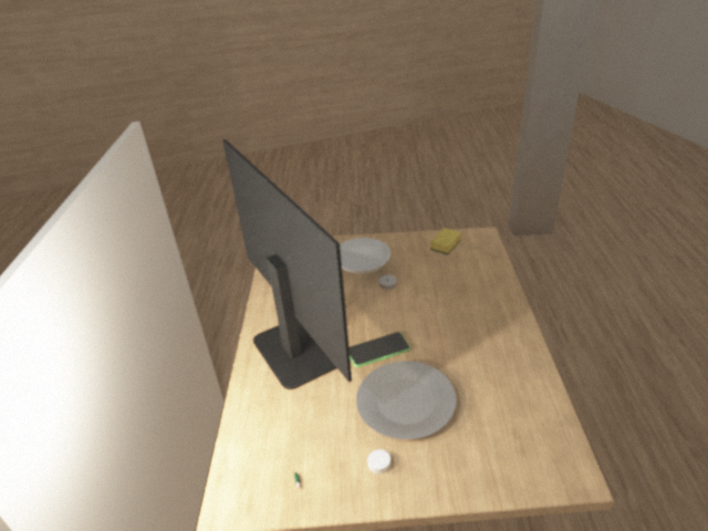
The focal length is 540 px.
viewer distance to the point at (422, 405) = 1.2 m
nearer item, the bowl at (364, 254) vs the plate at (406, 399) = the plate
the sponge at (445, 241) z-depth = 1.7 m
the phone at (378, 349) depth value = 1.3 m
